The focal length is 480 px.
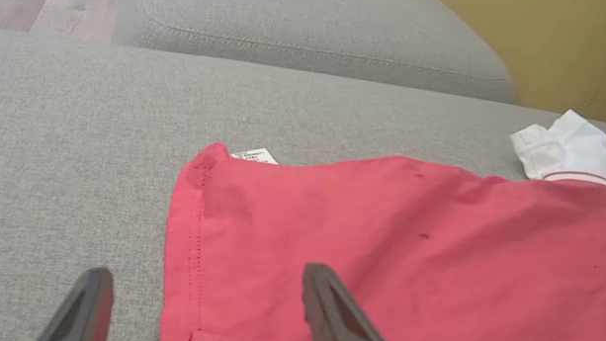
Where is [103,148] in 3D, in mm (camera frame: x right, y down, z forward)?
(-119, -14, 279)

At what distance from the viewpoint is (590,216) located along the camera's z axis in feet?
1.096

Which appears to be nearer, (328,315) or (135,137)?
(328,315)

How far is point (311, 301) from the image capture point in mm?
99

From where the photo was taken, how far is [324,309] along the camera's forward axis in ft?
0.301

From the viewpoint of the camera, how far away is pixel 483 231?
11.52 inches

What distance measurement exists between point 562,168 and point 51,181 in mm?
333

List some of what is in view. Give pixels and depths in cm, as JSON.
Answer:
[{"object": "garment", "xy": [461, 276], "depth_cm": 26.6}]

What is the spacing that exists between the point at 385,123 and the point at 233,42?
28.0 cm

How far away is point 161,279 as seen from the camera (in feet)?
0.702

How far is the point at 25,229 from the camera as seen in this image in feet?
0.700

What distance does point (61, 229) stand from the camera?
0.721 feet

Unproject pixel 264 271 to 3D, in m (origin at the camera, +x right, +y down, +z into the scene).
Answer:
(-0.018, 0.046, 0.221)

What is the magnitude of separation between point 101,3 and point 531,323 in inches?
61.40

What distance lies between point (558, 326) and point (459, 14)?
0.831 meters

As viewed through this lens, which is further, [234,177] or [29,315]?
[234,177]

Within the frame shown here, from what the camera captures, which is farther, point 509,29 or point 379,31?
point 509,29

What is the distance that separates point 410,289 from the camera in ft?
0.817
